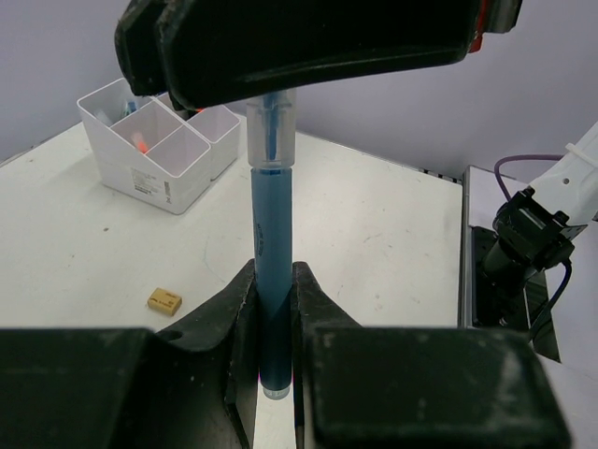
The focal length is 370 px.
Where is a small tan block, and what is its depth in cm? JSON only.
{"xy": [163, 299], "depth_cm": 42.2}
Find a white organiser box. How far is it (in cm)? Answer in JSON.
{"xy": [141, 179], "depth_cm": 51.0}
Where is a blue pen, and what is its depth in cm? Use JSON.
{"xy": [273, 253], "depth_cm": 10.5}
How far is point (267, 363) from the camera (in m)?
0.114
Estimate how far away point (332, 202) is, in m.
0.610
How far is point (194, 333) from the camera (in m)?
0.076
